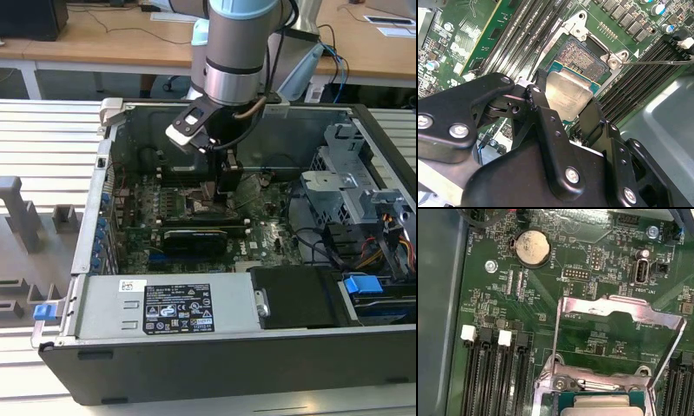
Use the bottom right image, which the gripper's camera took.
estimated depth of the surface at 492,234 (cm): 18.7
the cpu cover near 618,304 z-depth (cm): 18.3
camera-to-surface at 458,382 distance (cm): 18.7
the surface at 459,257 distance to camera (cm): 18.4
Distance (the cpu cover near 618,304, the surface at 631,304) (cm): 0.8
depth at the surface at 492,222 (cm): 17.0
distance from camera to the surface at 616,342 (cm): 18.4
